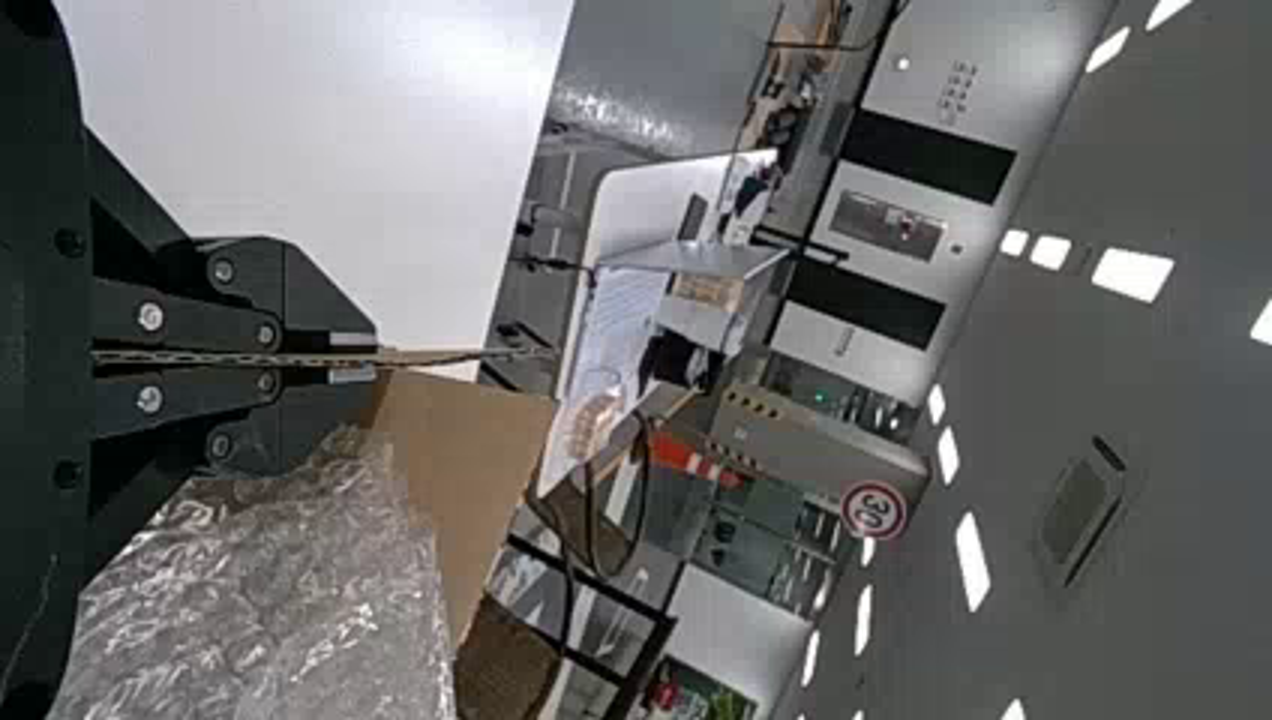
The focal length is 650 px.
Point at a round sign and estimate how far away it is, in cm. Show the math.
Position in the image: (877, 511)
Opposite edges: (841, 511), (907, 511)
Apparent size = 907 − 841 = 66 px
Real size ≈ 46.0 cm
Distance from the camera = focal length × real size / apparent size = 650 × 46.0 / 66 = 453.0 cm
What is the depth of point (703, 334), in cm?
142.0
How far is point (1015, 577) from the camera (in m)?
4.23
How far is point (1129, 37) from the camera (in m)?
6.84
